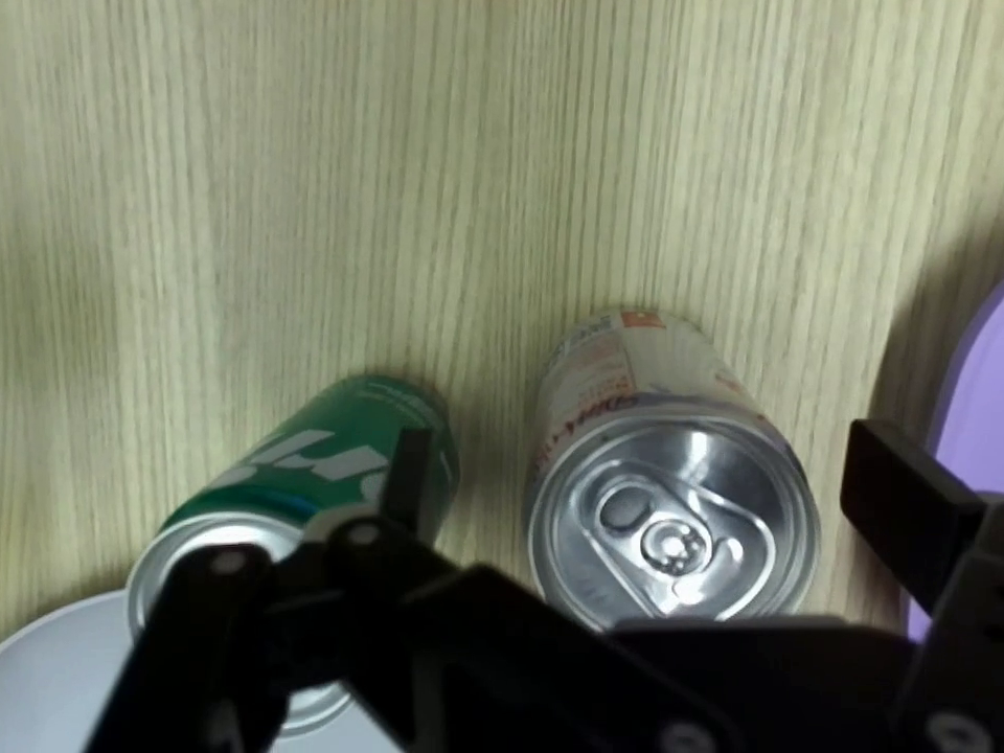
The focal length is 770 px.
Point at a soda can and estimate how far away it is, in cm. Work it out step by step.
Position in the image: (672, 519)
Edges: (530, 476), (794, 454)
Apparent size = √((794 − 530)² + (476 − 454)²) = 265 px
True size ≈ 5.0 cm
Distance = focal length × true size / apparent size = 770 × 5.0 / 265 = 14.5 cm
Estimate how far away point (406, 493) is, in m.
0.130
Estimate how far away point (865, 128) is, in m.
0.223
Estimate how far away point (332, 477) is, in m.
0.181
